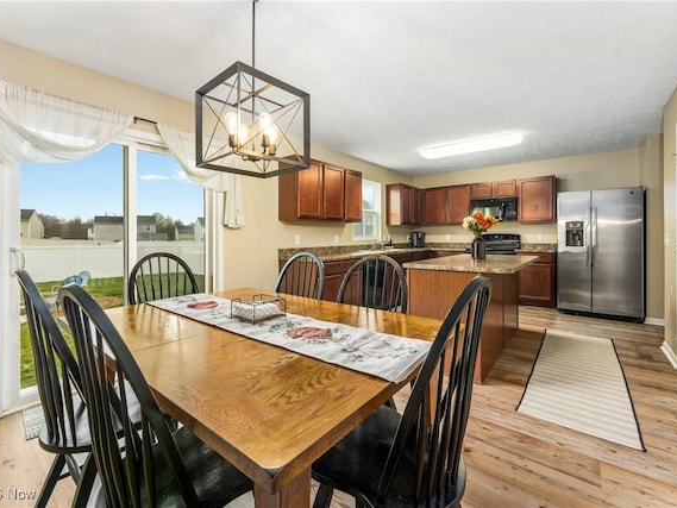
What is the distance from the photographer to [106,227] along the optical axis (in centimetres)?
276

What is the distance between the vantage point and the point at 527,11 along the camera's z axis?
1856mm

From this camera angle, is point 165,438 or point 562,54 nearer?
point 165,438

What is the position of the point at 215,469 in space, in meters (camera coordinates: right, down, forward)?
(-0.36, 0.64, 0.99)

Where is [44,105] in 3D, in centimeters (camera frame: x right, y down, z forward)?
(-197, -100, 230)

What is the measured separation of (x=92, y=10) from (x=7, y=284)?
1786 millimetres

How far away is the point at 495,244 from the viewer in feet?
18.5

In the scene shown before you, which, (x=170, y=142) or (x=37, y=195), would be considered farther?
(x=170, y=142)

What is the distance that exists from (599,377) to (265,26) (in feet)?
11.6

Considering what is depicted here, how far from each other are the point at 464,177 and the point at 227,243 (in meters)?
4.55

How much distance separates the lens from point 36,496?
154cm

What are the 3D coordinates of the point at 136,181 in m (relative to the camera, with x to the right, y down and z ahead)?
(-1.72, -0.62, 2.89)

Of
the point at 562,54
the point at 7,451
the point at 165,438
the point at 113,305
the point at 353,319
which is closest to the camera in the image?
the point at 165,438

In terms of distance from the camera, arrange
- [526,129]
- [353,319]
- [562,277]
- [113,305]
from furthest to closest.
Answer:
[562,277]
[526,129]
[113,305]
[353,319]

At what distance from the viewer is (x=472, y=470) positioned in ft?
5.31

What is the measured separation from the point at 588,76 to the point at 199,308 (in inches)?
131

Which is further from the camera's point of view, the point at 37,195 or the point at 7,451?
the point at 37,195

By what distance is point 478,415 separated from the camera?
210cm

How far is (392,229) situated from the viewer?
621 centimetres

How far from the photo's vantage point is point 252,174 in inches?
73.7

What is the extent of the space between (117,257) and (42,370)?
192cm

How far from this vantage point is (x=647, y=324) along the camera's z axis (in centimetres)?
404

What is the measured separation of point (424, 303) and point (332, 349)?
6.45 ft
